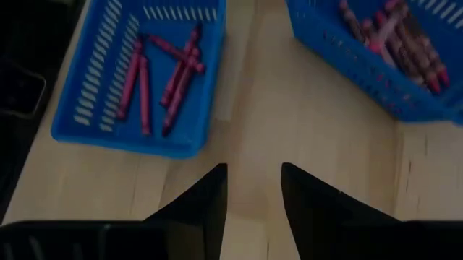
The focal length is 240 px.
> Is the red crayon at x=169, y=90 within a radius of 8 cm around the gripper fingertips? (Y/N)
N.
> Give the straight-line distance between the blue basket at x=119, y=19 and the tool tip. (Unit: cm)
Around 20 cm to the blue basket at x=119, y=19.
